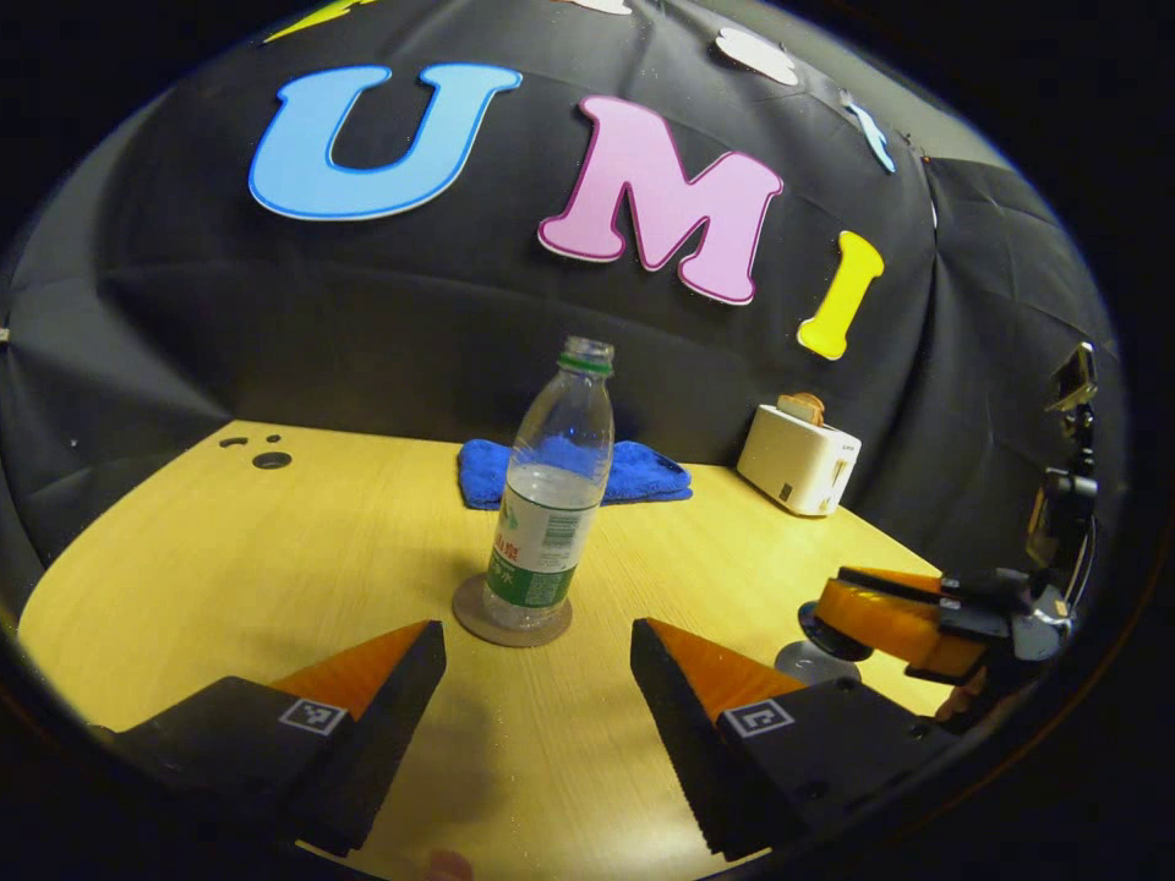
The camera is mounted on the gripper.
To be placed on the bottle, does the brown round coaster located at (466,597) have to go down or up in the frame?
up
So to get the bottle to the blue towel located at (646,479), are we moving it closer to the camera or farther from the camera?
farther
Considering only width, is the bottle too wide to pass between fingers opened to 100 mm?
no
